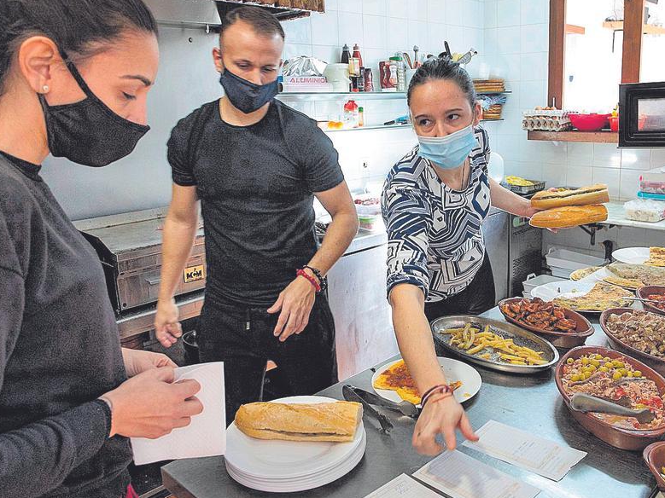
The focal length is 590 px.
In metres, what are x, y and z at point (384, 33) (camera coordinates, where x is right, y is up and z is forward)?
(0.41, 1.68, 4.64)

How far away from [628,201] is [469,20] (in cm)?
220

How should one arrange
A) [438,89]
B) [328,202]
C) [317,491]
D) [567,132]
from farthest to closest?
1. [567,132]
2. [328,202]
3. [438,89]
4. [317,491]

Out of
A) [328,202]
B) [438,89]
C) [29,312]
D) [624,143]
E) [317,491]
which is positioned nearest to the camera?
[29,312]

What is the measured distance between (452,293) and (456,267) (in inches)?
4.4

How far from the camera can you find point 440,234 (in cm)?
207

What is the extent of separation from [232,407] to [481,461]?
1.28 m

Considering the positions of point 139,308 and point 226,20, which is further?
point 139,308

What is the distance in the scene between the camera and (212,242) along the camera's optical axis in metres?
2.30

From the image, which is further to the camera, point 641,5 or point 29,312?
point 641,5

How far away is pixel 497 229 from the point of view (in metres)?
4.62

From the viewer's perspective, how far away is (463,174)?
6.95 ft

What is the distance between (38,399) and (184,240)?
1.35 meters

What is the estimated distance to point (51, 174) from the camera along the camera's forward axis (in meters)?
2.99

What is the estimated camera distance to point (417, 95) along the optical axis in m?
1.94

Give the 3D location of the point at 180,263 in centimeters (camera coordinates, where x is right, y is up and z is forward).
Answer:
(-57, -6, 235)

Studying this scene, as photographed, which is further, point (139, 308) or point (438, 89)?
point (139, 308)

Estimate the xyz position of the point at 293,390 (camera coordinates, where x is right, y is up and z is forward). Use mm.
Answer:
(-151, -565, 2379)

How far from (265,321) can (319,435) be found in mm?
940

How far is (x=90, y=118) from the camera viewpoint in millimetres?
1059

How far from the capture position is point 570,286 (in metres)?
2.42

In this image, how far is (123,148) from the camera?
46.5 inches

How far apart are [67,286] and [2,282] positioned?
0.43 feet
